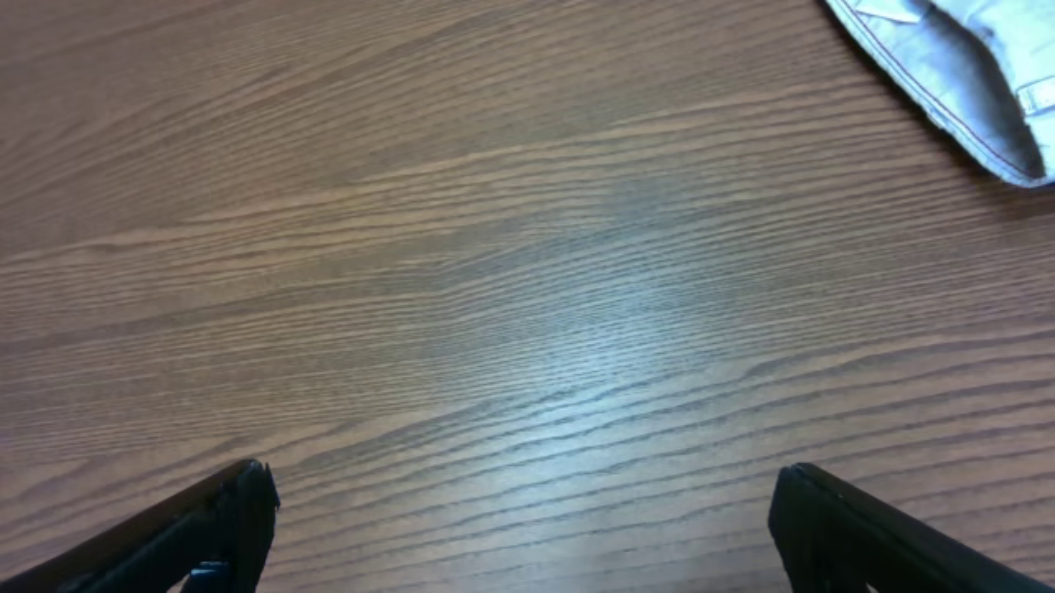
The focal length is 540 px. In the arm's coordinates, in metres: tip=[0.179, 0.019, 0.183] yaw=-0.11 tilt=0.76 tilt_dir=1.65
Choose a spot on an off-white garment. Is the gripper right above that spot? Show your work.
Off-white garment: pixel (965, 50)
Where the gripper would land: (590, 475)
Error right in the picture ≈ 0.204 m
Error up in the picture ≈ 0.211 m
Picture right, in the arm's axes = (cos(yaw), sin(yaw)) = (cos(-0.11), sin(-0.11)) = (0.994, -0.110)
Picture up, in the arm's axes = (-sin(yaw), cos(yaw)) = (0.110, 0.994)
Move = error right × picture right + error up × picture up = 0.204 × (0.994, -0.110) + 0.211 × (0.110, 0.994) = (0.226, 0.187) m
New position = tip + move = (0.179, 0.019) + (0.226, 0.187) = (0.405, 0.206) m
Distance to move = √(0.226² + 0.187²) = 0.293 m
Lined up (within 0.02 m)? 0.293 ≥ 0.02, so no
